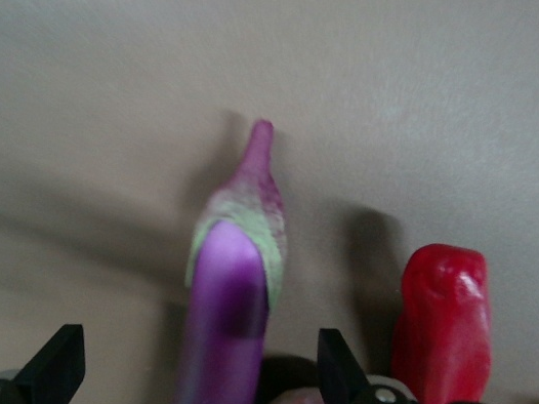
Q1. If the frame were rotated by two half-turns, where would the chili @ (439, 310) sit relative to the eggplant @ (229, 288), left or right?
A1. right

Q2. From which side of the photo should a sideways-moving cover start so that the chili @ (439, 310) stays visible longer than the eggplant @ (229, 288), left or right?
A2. left

